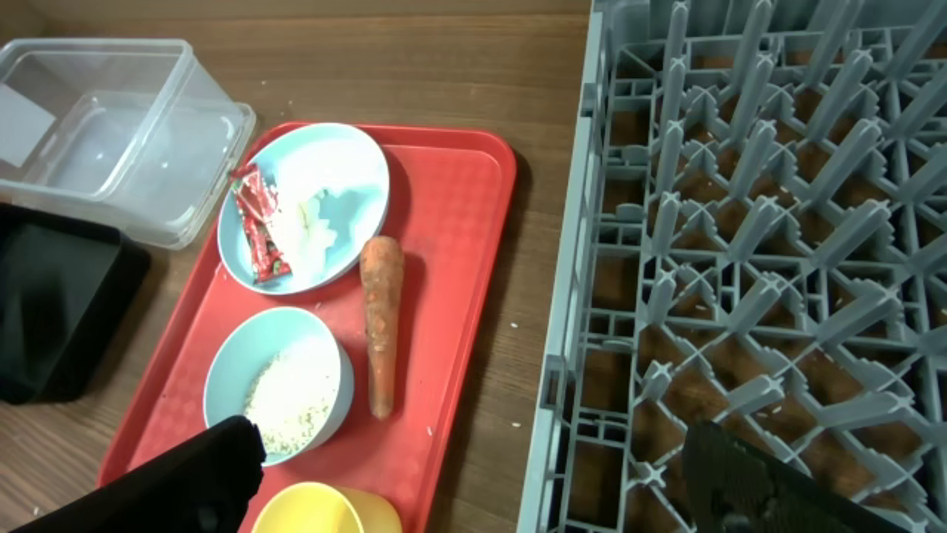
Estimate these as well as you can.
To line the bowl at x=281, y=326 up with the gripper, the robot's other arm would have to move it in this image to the right.
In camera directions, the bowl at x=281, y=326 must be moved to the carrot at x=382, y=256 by 82 mm right, 57 mm up and 0 mm back.
